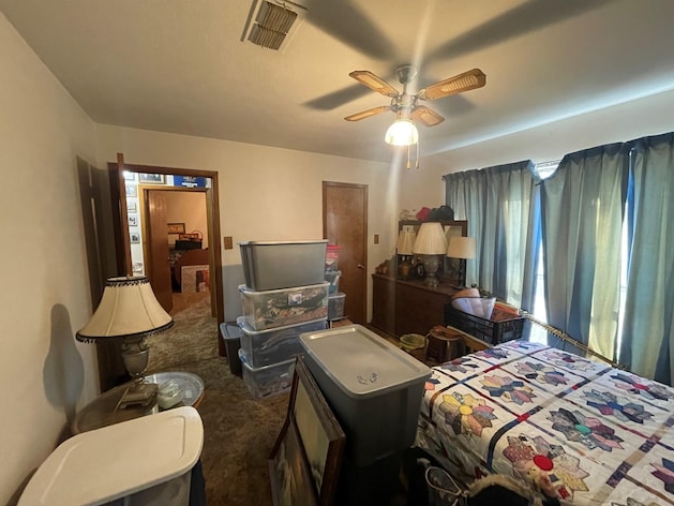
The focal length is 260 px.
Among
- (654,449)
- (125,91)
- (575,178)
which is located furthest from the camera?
(575,178)

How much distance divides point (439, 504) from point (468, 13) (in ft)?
5.99

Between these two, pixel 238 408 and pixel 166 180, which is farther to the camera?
pixel 166 180

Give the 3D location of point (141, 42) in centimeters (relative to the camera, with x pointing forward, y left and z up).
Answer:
(127, 93, 101)

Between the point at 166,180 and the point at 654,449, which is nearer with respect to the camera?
the point at 654,449

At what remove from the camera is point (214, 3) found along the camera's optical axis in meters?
1.04

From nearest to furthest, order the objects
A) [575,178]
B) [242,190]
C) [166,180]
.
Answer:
[575,178] → [242,190] → [166,180]

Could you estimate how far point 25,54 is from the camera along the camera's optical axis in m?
1.21

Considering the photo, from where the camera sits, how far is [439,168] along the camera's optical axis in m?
3.30

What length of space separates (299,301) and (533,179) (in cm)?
237

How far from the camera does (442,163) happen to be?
10.7 feet

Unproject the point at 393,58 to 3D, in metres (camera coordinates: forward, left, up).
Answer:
(1.37, -0.30, 1.01)

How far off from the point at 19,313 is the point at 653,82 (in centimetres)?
345

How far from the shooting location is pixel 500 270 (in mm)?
2664

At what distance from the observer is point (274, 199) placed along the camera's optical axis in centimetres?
303

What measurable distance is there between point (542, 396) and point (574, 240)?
1.58 meters

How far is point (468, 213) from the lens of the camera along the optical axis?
2.94 metres

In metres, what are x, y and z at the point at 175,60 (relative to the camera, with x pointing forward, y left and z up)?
(1.40, 0.85, 1.02)

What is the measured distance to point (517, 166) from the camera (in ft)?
8.08

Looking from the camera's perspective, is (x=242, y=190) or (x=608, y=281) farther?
(x=242, y=190)

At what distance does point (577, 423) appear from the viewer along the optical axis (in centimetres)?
100

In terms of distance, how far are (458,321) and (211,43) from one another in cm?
256

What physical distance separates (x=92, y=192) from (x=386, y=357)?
8.31 feet
